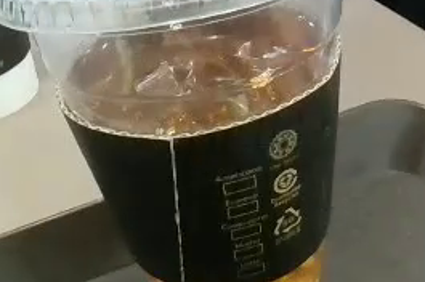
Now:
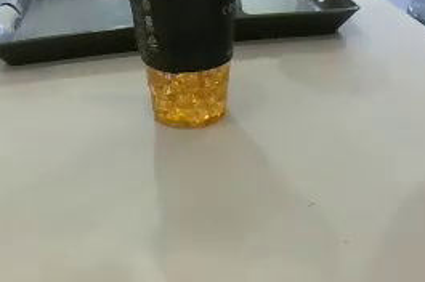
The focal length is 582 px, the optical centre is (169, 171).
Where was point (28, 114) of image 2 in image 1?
out of view
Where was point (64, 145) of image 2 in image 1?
out of view
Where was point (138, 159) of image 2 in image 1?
out of view
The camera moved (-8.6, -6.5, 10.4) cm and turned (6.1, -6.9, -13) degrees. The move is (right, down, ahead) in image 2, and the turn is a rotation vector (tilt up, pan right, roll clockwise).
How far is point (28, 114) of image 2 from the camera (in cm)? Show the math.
Same point in image 1: out of view, so can't triangulate
Estimated depth ≈ 46.5 cm
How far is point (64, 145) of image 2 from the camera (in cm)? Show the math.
Same point in image 1: out of view, so can't triangulate
Estimated depth ≈ 41.3 cm
